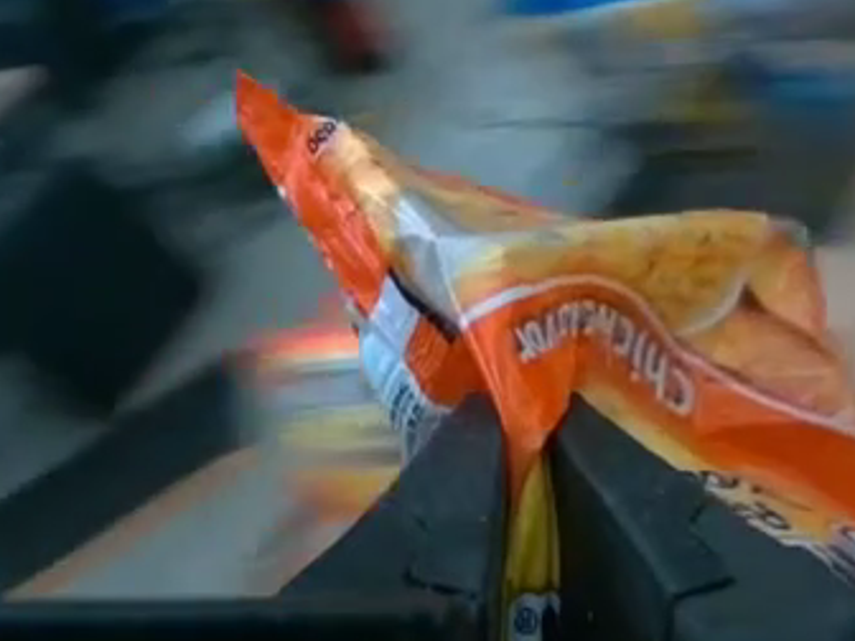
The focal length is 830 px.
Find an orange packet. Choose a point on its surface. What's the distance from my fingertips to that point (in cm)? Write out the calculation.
Where the fingertips would meet: pixel (523, 429), depth ~ 11.0 cm
Orange packet: pixel (647, 314), depth ~ 11.0 cm
Forward = object depth - fingertip depth = 11.0 - 11.0 = 0.0 cm
Right of the fingertips ~ 1.6 cm
Down from the fingertips ~ -1.5 cm
Straight-line distance = sqrt(forward**2 + right**2 + down**2) = sqrt(0.0**2 + 1.6**2 + (-1.5)**2) = 2.2 cm
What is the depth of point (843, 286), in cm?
35.6
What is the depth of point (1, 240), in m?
2.168
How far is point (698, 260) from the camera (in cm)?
11.5
